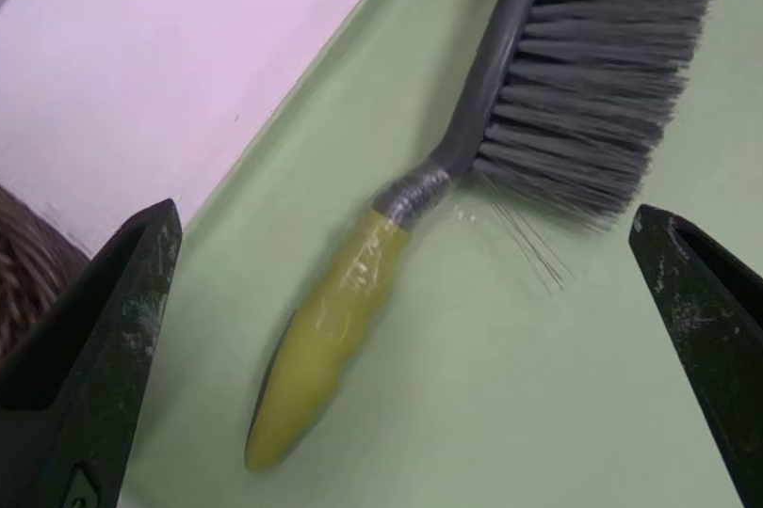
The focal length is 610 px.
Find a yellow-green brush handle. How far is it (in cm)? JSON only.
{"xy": [344, 302], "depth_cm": 23.3}
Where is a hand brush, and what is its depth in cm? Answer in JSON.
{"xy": [574, 83], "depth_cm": 21.5}
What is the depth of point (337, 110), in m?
0.273
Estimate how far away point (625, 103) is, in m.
0.210
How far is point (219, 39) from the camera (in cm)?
29.3
